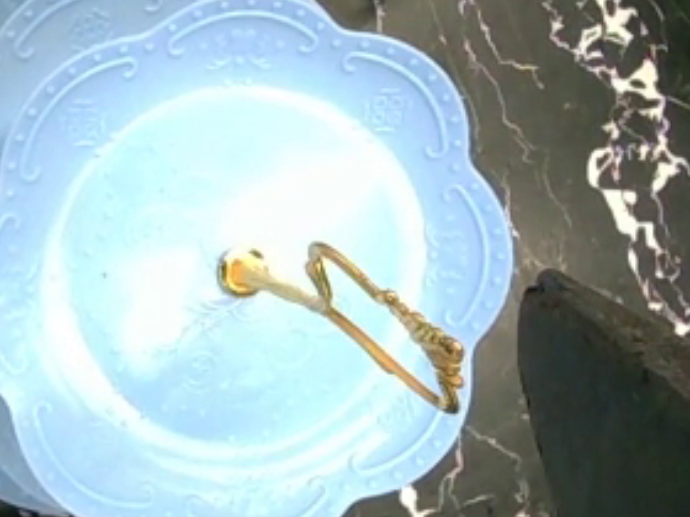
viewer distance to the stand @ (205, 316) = 300 mm
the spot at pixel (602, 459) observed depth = 122 mm
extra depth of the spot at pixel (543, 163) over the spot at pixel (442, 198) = 245 mm
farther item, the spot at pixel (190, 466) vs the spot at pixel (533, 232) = the spot at pixel (533, 232)
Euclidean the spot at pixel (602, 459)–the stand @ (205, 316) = 190 mm
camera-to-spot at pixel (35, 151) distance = 267 mm
